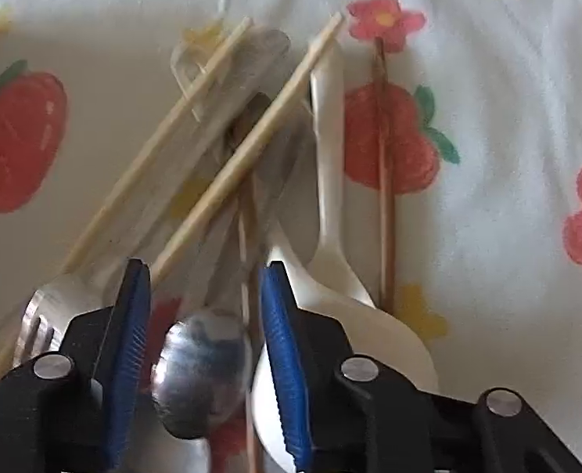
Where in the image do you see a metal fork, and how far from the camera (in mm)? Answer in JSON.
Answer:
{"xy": [44, 319], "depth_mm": 140}

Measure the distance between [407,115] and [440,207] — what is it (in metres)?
0.040

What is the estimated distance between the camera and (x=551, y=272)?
6.32 inches

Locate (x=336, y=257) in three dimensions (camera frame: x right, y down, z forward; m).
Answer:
(0.015, 0.007, 0.159)

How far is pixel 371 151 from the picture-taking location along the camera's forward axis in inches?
7.00

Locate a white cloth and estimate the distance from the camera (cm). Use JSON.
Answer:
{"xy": [483, 100], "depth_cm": 18.5}

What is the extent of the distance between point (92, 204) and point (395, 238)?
11.2 centimetres

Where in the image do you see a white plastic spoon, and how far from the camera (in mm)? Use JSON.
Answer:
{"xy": [330, 257], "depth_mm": 159}

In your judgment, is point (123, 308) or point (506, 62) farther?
point (506, 62)

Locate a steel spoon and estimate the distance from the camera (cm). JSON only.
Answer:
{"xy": [201, 374], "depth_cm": 13.5}

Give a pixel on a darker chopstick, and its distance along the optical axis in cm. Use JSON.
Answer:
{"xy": [385, 178], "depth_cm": 17.3}

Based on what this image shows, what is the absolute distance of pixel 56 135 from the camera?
7.18 inches

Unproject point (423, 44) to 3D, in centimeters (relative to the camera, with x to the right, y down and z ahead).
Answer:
(6.1, -8.1, 19.5)

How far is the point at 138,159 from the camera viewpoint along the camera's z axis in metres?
0.177

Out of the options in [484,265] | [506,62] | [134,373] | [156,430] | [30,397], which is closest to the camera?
[30,397]

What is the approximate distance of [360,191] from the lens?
172 mm

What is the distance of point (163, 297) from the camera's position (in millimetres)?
160

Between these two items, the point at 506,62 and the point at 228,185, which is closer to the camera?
the point at 228,185

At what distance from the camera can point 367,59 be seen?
0.192 metres

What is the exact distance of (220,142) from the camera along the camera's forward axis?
0.179 m

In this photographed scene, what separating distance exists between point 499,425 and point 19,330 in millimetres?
155

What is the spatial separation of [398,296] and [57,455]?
120 millimetres
